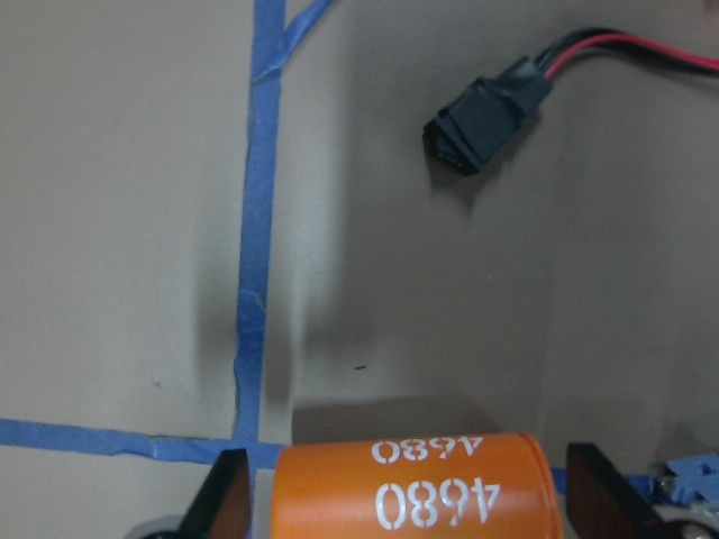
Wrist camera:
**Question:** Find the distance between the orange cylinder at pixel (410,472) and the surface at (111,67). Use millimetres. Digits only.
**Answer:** 156

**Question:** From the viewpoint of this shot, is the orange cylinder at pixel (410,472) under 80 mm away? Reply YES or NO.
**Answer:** NO

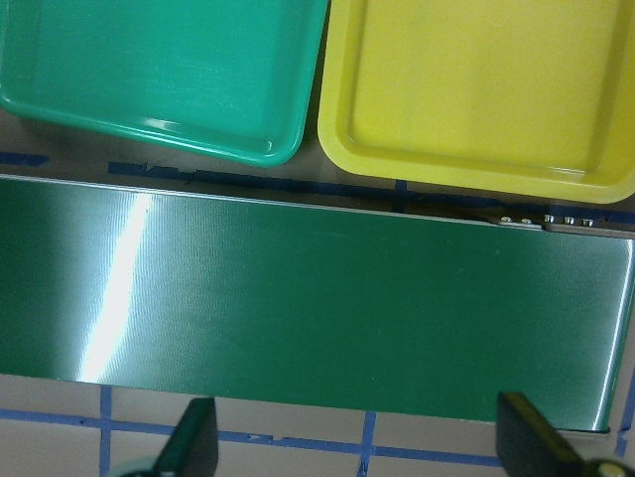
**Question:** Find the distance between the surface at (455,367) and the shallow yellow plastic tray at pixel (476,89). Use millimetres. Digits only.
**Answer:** 219

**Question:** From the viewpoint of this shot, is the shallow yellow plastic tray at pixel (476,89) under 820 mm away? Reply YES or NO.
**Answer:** YES

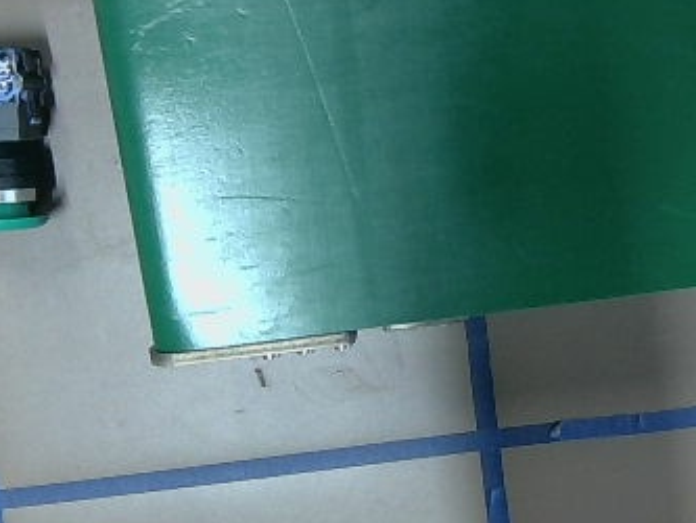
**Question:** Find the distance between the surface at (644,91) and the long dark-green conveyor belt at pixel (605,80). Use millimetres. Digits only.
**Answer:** 15

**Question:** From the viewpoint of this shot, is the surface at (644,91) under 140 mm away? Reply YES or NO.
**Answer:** NO

